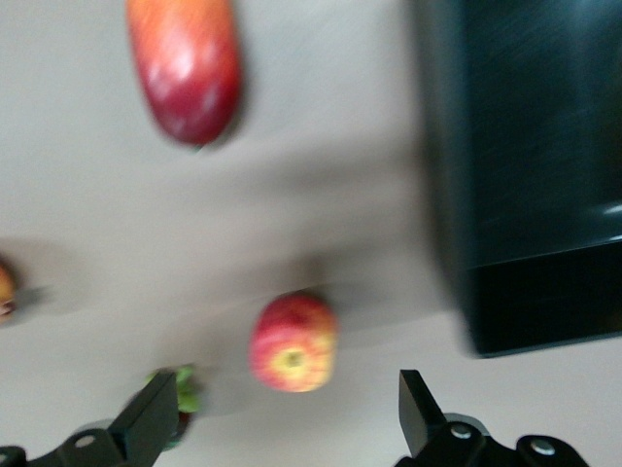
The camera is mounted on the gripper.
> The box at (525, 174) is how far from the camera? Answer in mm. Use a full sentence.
From where the picture was taken, the box at (525, 174) is about 291 millimeters away.
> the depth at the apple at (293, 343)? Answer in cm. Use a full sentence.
In camera coordinates, the apple at (293, 343) has a depth of 27.2 centimeters.
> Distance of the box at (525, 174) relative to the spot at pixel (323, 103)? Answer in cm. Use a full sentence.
Between the spot at pixel (323, 103) and the box at (525, 174), the distance is 16.6 centimeters.
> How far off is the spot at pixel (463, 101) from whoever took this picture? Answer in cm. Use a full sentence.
The spot at pixel (463, 101) sits 27.1 centimeters from the camera.
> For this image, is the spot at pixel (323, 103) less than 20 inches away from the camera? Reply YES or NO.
YES
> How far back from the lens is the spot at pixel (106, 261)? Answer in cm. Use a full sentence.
Along the camera's viewing axis, the spot at pixel (106, 261) is 31.4 centimeters out.
